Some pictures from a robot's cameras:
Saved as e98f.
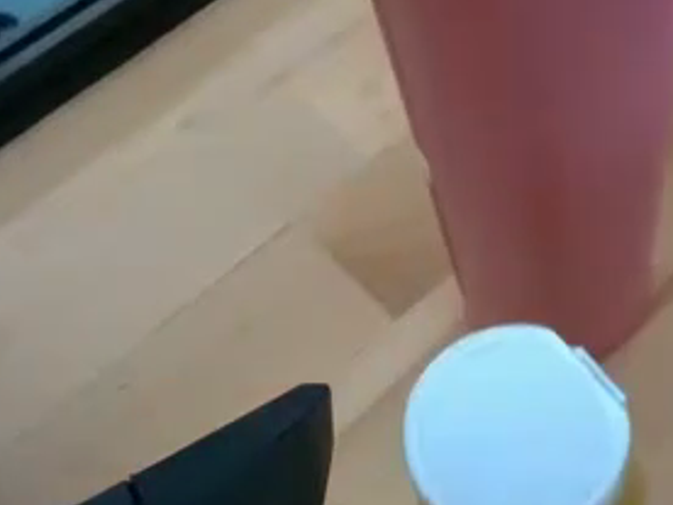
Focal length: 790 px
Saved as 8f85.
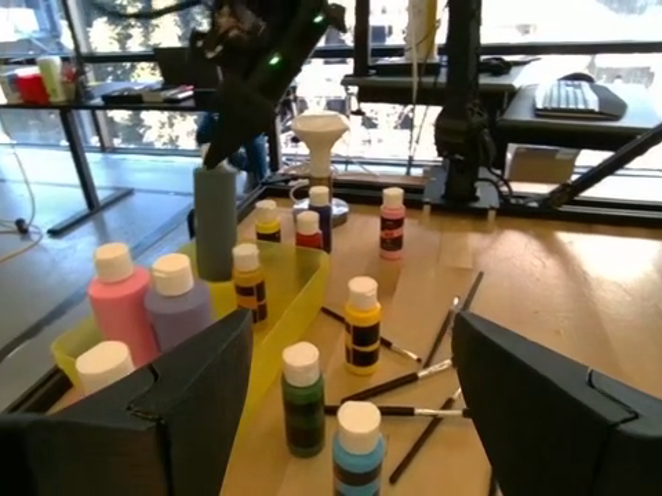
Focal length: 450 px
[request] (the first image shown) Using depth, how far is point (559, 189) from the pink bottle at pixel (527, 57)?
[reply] 3.2 cm
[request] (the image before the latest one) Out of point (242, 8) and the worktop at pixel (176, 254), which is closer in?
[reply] the worktop at pixel (176, 254)
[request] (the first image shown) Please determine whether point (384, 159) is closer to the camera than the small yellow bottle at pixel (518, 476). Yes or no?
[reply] no
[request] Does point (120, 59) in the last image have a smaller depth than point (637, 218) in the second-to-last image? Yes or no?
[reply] no
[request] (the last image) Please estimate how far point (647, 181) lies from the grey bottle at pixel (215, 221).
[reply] 329.1 cm
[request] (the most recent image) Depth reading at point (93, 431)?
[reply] 4.2 cm
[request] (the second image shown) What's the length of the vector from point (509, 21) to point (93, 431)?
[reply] 355.8 cm
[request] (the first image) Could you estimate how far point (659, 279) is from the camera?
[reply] 19.8 cm
